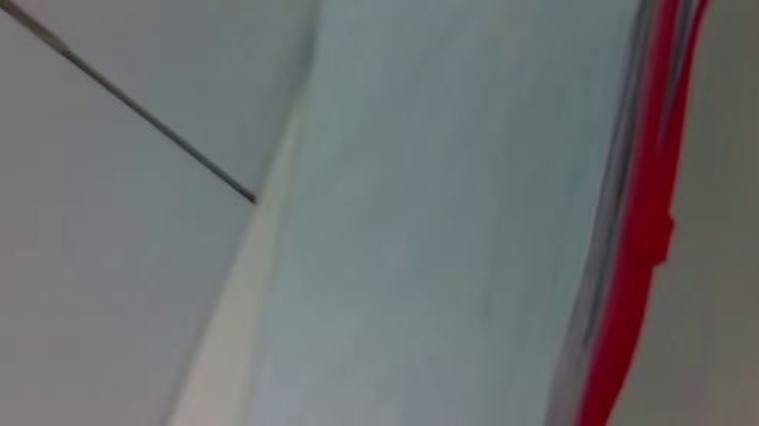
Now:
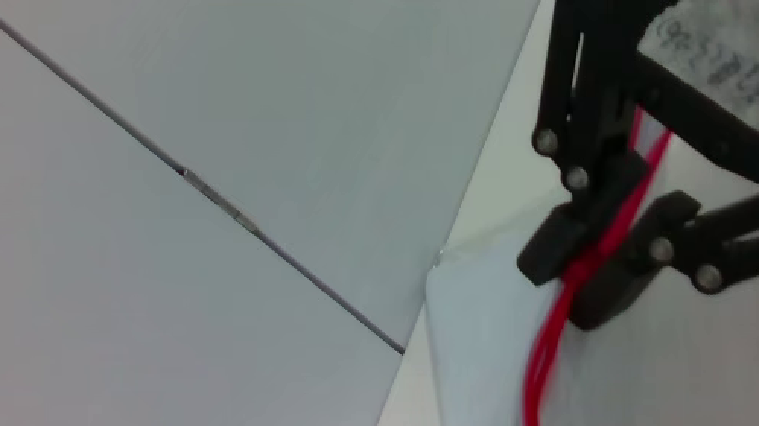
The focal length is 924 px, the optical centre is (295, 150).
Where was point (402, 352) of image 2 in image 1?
[253, 199]
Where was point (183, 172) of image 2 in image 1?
out of view
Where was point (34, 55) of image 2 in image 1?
out of view
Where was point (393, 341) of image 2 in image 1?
[241, 186]
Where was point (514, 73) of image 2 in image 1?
out of view
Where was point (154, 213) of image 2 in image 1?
out of view
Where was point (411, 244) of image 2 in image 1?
[263, 79]
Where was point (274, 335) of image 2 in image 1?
[95, 176]
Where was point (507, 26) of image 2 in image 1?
out of view
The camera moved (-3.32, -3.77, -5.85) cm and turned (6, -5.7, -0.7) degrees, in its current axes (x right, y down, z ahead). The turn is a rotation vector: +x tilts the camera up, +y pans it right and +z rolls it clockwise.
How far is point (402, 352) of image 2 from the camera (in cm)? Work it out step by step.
In image 1: (253, 199)
Lens distortion: small
Corrected for the turn = (253, 199) rotated by (-6, 5.7, 0.7) degrees = (344, 297)
Disparity in x = 344 - 402 = -58 px
Pixels from centre = 344 - 295 = 49 px
Depth = (focal length * move right - pixels from centre * move ahead) / disparity = (924 * (-3.32) - 49 * (-5.85)) / (-58) = (-3067.68 - (-286.65)) / (-58) = -2781.03 / (-58) = 47.9 cm
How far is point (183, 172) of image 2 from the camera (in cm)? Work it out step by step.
In image 1: out of view, so can't triangulate
Estimated depth: about 40.6 cm
